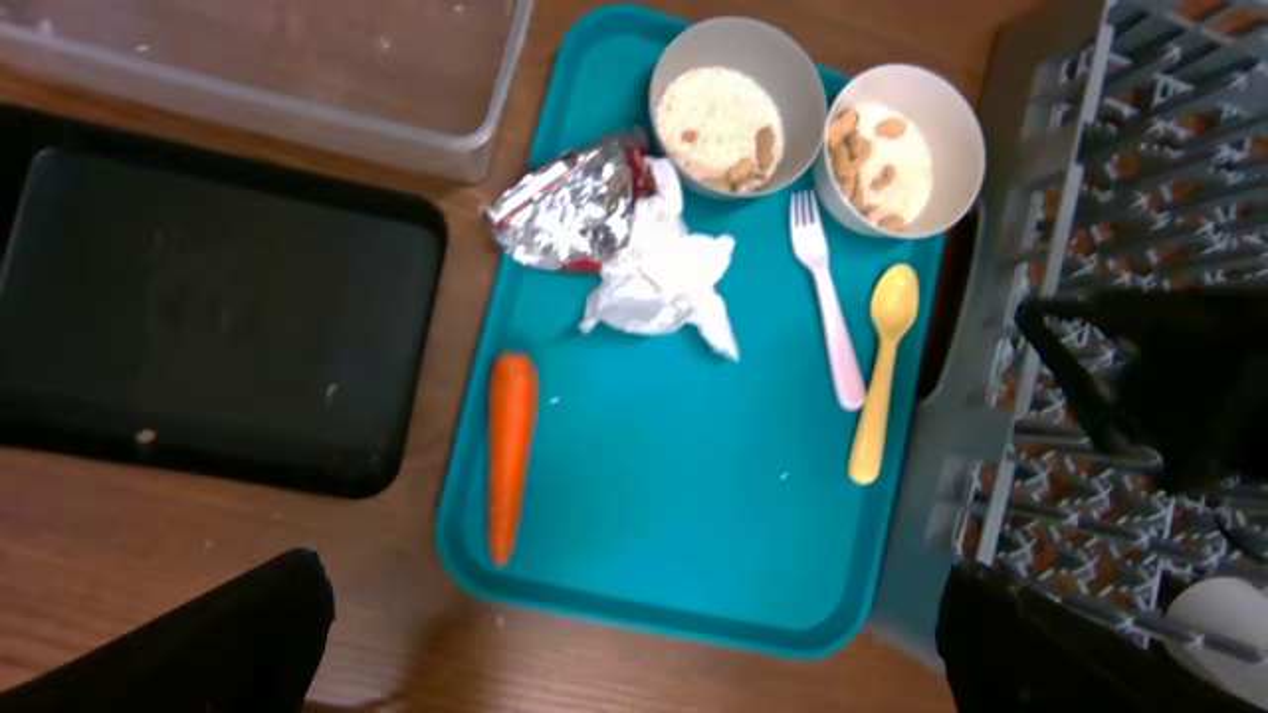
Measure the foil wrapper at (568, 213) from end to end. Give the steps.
Actual span ≈ 10.4 cm
Endpoints: (499, 242), (651, 180)
Apparent span = √((651 − 499)² + (242 − 180)²) = 164 px
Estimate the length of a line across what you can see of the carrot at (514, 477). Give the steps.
Actual span ≈ 12.7 cm
Endpoints: (514, 353), (514, 549)
Apparent span = 549 − 353 = 196 px
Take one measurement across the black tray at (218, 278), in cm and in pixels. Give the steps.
Actual span ≈ 19.6 cm
Endpoints: (162, 466), (227, 156)
Apparent span = √((227 − 162)² + (466 − 156)²) = 317 px
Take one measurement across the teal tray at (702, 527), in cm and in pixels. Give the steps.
Actual span ≈ 30.5 cm
Endpoints: (474, 363), (903, 447)
Apparent span = √((903 − 474)² + (447 − 363)²) = 437 px
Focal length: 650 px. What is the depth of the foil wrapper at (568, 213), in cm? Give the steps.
Distance from the camera = focal length × actual span ÷ apparent span = 650 × 10.4 ÷ 164 = 41.2 cm
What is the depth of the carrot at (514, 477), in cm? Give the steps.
Distance from the camera = focal length × actual span ÷ apparent span = 650 × 12.7 ÷ 196 = 42.1 cm
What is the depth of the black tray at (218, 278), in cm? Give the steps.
Distance from the camera = focal length × actual span ÷ apparent span = 650 × 19.6 ÷ 317 = 40.2 cm
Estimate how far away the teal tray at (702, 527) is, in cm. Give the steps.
Distance from the camera = focal length × actual span ÷ apparent span = 650 × 30.5 ÷ 437 = 45.4 cm
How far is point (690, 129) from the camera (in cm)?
44.6
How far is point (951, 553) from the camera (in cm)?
39.2
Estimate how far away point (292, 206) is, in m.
0.411
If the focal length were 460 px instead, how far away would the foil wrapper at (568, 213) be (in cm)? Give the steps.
Distance from the camera = focal length × actual span ÷ apparent span = 460 × 10.4 ÷ 164 = 29.2 cm
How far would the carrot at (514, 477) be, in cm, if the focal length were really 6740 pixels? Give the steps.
Distance from the camera = focal length × actual span ÷ apparent span = 6740 × 12.7 ÷ 196 = 436.7 cm
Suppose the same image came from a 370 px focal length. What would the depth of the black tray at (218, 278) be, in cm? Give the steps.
Distance from the camera = focal length × actual span ÷ apparent span = 370 × 19.6 ÷ 317 = 22.9 cm
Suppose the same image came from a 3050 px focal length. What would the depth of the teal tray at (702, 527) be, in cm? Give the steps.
Distance from the camera = focal length × actual span ÷ apparent span = 3050 × 30.5 ÷ 437 = 212.9 cm
